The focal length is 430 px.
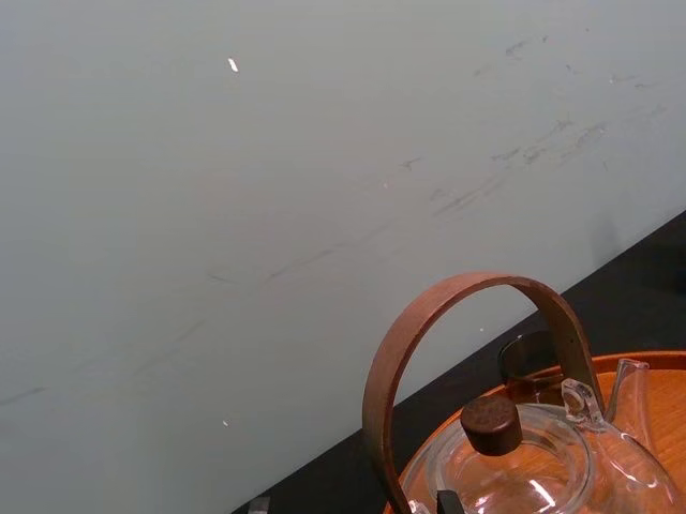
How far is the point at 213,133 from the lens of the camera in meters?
0.343

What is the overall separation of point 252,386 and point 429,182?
0.255 metres

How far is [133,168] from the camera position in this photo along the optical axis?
32.9cm

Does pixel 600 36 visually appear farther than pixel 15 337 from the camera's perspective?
Yes

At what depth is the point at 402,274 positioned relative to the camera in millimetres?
421

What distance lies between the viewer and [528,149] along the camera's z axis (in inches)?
17.77

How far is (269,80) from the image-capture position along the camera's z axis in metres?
0.351

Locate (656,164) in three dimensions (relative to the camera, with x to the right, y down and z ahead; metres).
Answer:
(0.385, -0.116, 0.523)

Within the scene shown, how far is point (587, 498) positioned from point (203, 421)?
1.037 ft

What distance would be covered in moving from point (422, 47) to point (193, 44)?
0.202 meters

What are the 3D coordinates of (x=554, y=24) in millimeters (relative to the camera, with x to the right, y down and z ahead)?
(216, -242, 437)

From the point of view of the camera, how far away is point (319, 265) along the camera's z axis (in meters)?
0.391

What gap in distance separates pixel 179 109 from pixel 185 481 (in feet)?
1.052

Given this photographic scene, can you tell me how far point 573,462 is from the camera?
0.163 meters

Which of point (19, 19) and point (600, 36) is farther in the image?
point (600, 36)

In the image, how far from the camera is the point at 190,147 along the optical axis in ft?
1.114

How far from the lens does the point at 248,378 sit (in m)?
0.385

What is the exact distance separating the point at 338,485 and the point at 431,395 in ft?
0.410

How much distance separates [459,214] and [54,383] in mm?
388

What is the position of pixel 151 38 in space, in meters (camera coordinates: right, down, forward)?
(-0.148, -0.166, 0.319)

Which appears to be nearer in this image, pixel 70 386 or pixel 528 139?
pixel 70 386
